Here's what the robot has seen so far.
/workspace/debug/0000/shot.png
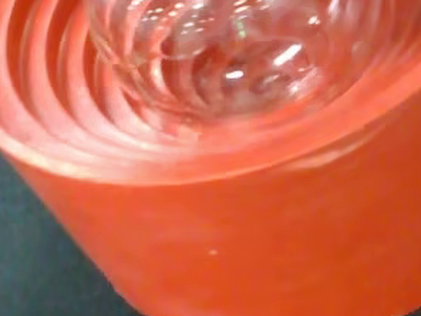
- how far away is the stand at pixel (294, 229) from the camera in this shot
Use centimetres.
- 12.1 centimeters
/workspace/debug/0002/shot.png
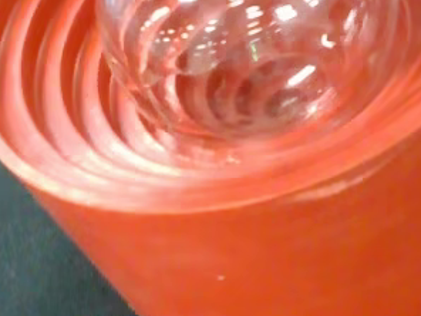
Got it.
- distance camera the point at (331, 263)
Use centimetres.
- 12.2 centimeters
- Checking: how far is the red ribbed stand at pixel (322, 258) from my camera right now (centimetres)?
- 12.1 centimeters
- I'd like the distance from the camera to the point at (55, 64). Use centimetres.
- 15.4 centimeters
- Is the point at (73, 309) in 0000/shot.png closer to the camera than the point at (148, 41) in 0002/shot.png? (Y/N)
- N
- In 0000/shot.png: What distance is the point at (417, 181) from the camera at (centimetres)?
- 12.2 centimeters
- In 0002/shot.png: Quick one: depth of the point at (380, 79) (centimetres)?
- 13.8 centimeters
